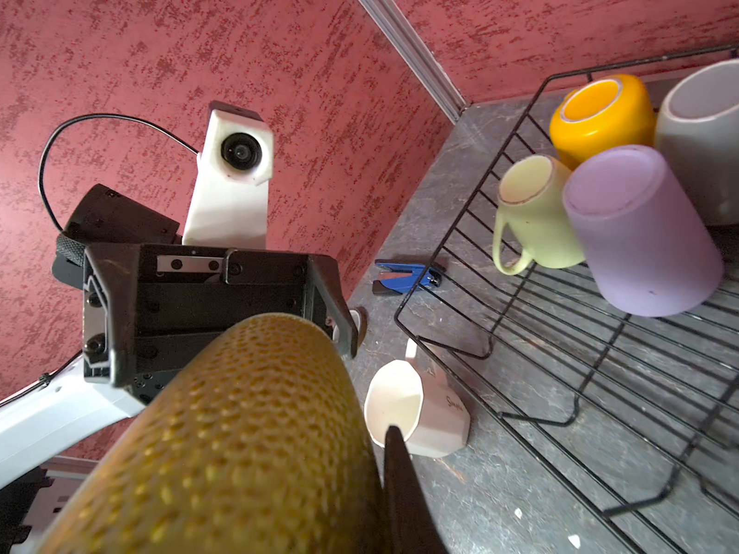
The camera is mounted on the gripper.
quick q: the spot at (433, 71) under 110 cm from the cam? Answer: Yes
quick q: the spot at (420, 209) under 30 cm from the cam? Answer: No
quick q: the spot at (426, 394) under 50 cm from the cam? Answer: Yes
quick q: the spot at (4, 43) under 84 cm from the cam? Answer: Yes
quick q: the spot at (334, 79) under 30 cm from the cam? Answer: No
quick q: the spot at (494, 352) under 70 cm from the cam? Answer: Yes
